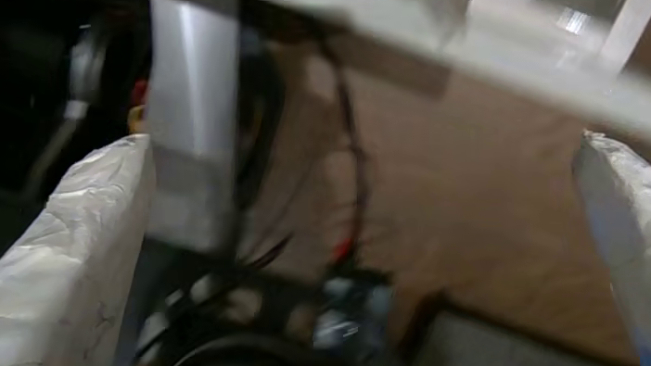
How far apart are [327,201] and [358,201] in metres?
0.048

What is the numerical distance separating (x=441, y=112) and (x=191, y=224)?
1.344ft

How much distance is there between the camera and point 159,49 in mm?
604

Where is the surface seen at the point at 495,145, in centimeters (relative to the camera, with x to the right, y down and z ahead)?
(25.4, -5.6, 89.0)

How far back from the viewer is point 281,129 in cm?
89.3

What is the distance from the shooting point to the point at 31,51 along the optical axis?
0.649 meters

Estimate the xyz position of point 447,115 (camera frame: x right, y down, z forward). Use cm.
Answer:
(17.8, -10.0, 87.5)

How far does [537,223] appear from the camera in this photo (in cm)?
93.9

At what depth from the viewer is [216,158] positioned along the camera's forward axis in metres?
0.643

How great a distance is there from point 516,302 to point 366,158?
35.1 cm

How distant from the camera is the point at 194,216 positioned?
66.5 cm

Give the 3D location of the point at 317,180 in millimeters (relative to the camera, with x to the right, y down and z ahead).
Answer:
(-13, -5, 920)

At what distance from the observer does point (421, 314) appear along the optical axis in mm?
996

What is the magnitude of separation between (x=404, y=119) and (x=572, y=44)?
1.917 feet

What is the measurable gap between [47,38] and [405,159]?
0.512m

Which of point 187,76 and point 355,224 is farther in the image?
point 355,224

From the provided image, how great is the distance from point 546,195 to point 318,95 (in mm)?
385

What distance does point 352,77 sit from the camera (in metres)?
0.857

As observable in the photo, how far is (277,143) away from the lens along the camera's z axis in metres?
0.903
